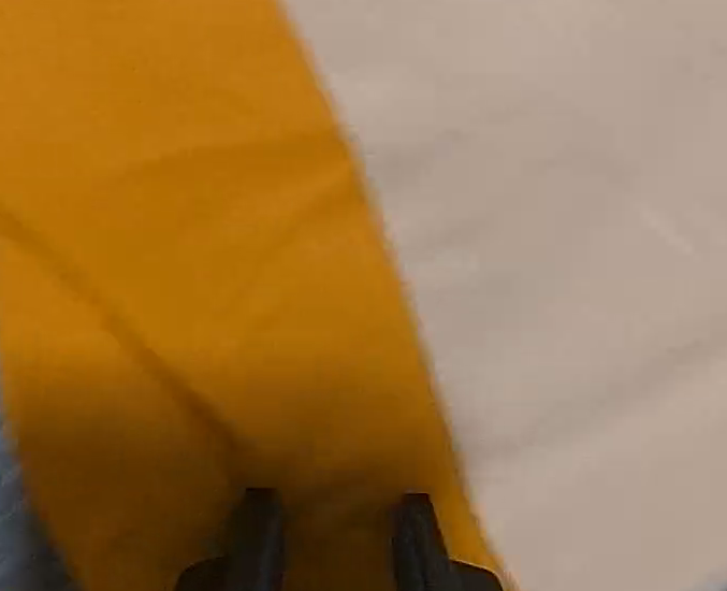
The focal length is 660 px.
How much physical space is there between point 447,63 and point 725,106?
8.4 centimetres

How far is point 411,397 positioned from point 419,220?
0.116 feet

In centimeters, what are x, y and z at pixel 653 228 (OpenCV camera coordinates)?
(6.9, -1.6, 14.5)

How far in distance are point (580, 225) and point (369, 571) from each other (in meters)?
0.09

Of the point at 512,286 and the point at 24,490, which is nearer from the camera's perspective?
the point at 24,490

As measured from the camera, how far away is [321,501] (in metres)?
0.11

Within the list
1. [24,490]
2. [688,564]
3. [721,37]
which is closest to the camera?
[24,490]

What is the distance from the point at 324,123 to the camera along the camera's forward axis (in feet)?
0.43

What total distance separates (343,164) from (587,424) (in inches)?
2.86

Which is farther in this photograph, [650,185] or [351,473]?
[650,185]

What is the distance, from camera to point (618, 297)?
0.452 feet

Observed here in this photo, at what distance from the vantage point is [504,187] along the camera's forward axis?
137 millimetres

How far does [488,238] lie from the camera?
134mm

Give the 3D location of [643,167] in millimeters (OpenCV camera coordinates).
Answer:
(68, -32, 147)

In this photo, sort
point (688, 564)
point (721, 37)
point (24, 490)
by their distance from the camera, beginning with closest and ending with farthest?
point (24, 490) < point (688, 564) < point (721, 37)

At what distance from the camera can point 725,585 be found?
0.416ft

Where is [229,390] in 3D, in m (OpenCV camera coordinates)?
(-0.024, 0.017, 0.114)

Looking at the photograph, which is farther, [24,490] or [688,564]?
[688,564]

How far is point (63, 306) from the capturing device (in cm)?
11.1

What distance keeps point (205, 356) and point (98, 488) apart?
0.101 feet

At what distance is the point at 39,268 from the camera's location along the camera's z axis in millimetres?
112

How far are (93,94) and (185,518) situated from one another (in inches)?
3.31

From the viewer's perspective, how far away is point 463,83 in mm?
140
